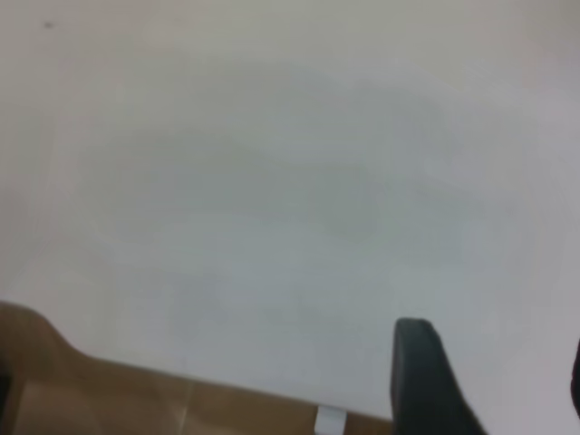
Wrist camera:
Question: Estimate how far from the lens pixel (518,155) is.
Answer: About 0.474 m

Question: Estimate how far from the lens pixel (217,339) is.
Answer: About 0.403 m

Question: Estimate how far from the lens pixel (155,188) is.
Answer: About 0.443 m

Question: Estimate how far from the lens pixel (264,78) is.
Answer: About 0.486 m

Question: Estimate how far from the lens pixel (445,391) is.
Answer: About 0.094 m

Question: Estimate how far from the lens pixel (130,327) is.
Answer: About 0.402 m

